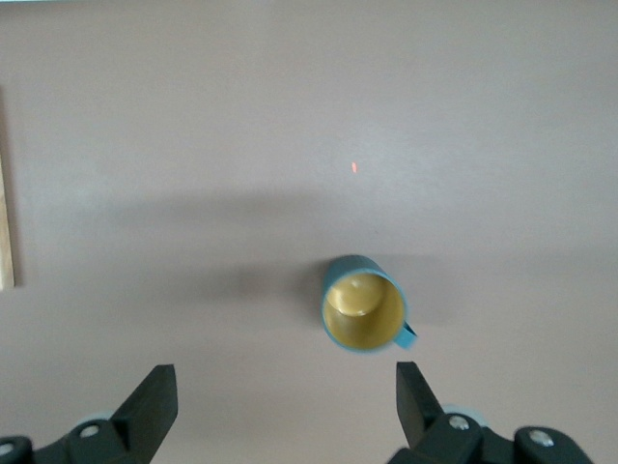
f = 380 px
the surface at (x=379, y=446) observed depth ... 47.1 cm
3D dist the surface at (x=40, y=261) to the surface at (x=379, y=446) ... 47.9 cm
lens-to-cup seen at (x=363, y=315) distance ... 43.8 cm
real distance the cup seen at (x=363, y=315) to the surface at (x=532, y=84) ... 32.2 cm
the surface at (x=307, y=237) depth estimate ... 44.0 cm
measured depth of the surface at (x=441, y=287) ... 44.4 cm
